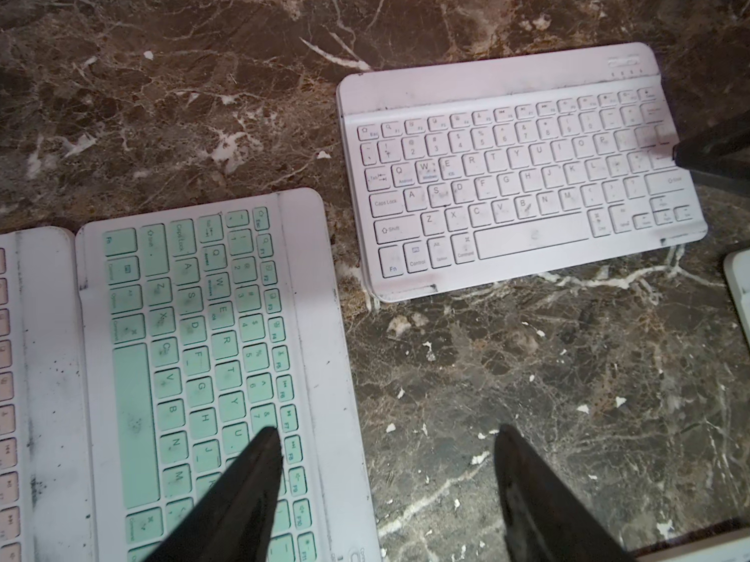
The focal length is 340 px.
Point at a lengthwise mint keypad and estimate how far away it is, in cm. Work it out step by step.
Position in the image: (200, 329)
Opposite edges: (115, 396), (294, 383)
Apparent span = sqrt((294 - 115)^2 + (396 - 383)^2) = 179 px
True span ≈ 10.0 cm
Depth = focal length * true span / apparent span = 340 * 10.0 / 179 = 19.0 cm
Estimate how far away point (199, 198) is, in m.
0.22
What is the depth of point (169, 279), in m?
0.21
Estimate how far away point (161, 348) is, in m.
0.20
